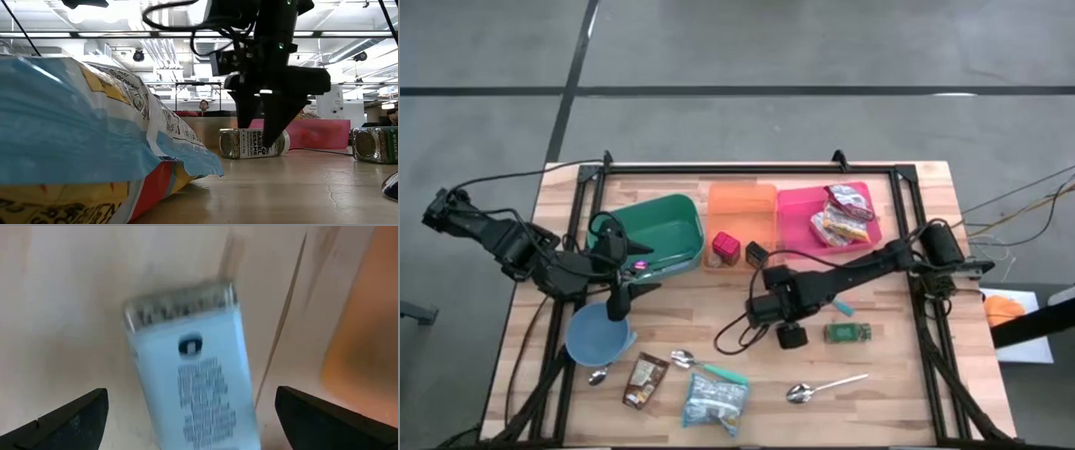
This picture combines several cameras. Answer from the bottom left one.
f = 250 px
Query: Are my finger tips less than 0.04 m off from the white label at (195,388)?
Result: Yes.
